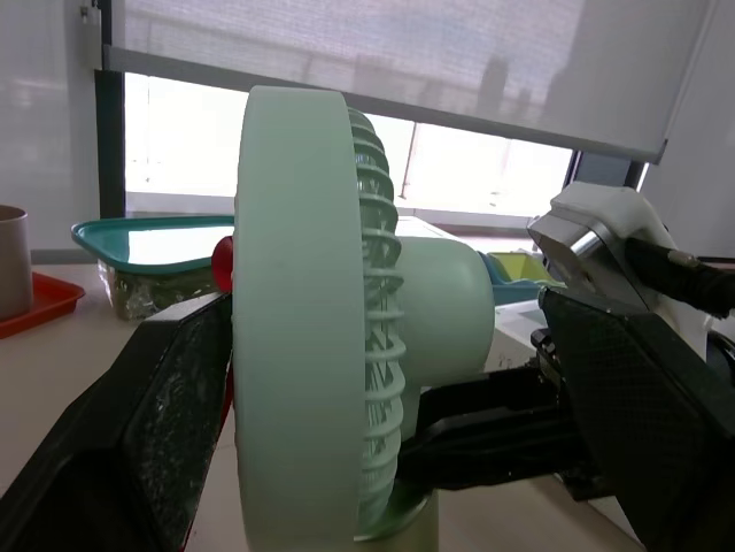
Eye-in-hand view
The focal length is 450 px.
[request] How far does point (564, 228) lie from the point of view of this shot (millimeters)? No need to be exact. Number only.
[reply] 148
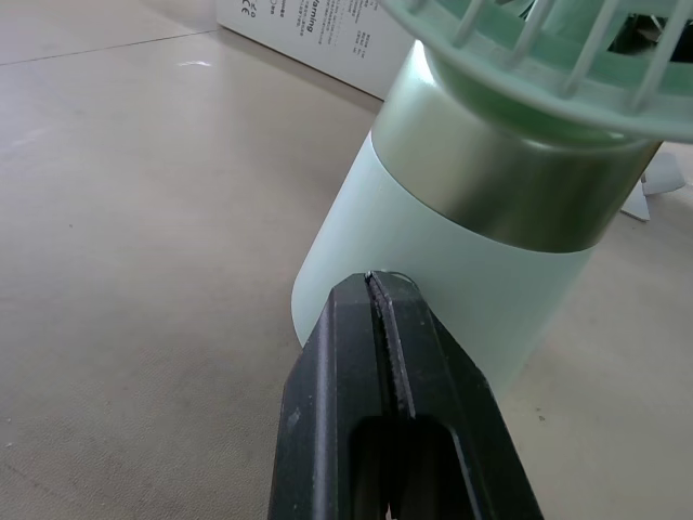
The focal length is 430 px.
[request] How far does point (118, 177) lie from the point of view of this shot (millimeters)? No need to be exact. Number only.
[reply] 163
